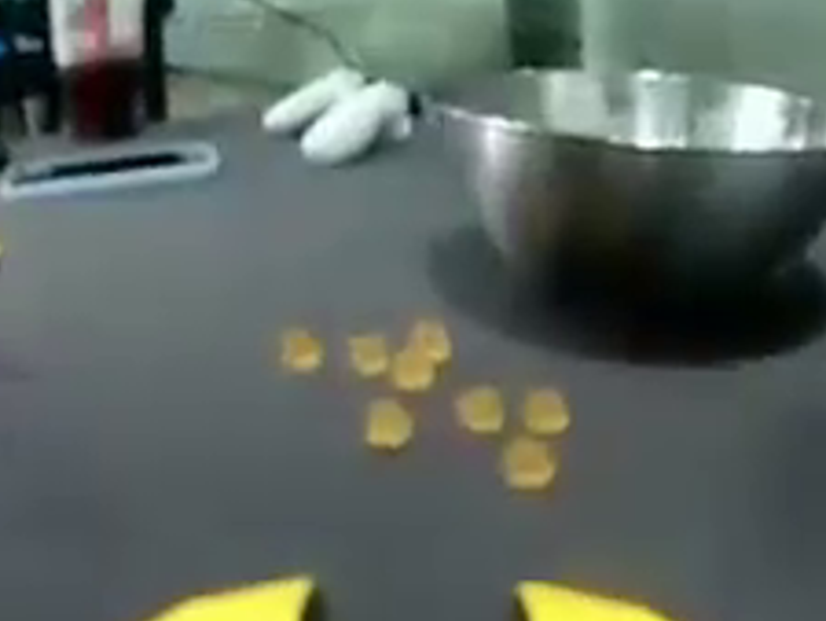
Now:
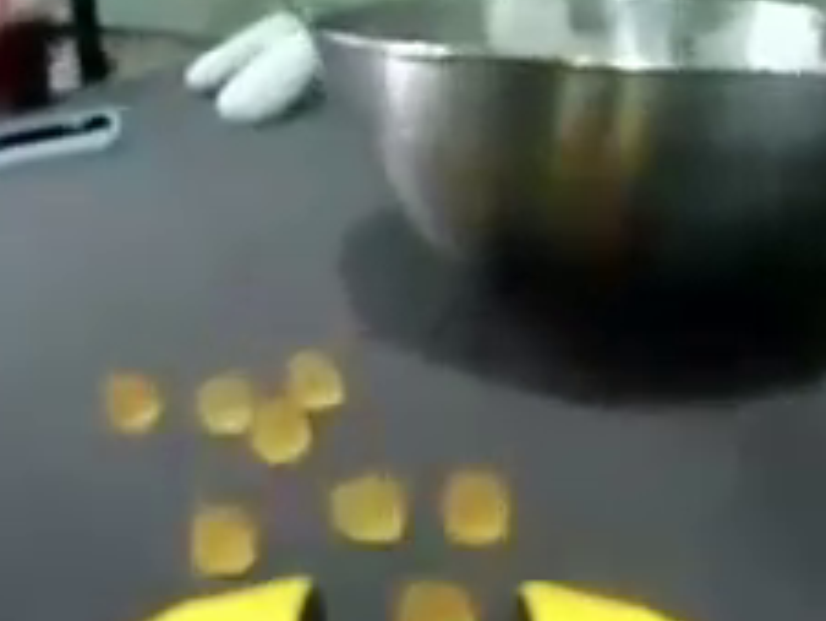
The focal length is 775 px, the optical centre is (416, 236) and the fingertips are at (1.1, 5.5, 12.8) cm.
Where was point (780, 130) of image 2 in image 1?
[751, 193]
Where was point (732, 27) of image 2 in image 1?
[725, 108]
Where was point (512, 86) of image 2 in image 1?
[567, 155]
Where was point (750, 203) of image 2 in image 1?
[727, 237]
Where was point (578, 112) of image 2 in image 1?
[613, 175]
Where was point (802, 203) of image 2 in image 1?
[761, 237]
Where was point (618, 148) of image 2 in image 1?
[645, 200]
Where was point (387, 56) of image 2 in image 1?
[486, 128]
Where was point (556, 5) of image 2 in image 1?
[594, 86]
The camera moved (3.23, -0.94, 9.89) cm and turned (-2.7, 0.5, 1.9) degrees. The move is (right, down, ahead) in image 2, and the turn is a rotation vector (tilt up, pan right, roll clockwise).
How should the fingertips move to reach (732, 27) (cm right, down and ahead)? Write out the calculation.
Same point in image 1: (725, 108)
Lens distortion: too large to triangulate
Depth ≈ 28.7 cm
Right of the camera ≈ 12.8 cm
Down from the camera ≈ -8.5 cm
Offset = (right, down, depth) - fingertips = (12.8, -8.5, 28.7) - (1.1, 5.5, 12.8) = (11.7, -14.0, 15.9) cm
Would the fingertips close on that exact spot? no
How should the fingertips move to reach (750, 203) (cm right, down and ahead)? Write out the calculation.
Same point in image 1: (727, 237)
Lens distortion: too large to triangulate
Depth ≈ 15.6 cm
Right of the camera ≈ 7.2 cm
Down from the camera ≈ -0.7 cm
Offset = (right, down, depth) - fingertips = (7.2, -0.7, 15.6) - (1.1, 5.5, 12.8) = (6.1, -6.2, 2.8) cm
Would the fingertips close on that exact spot? no
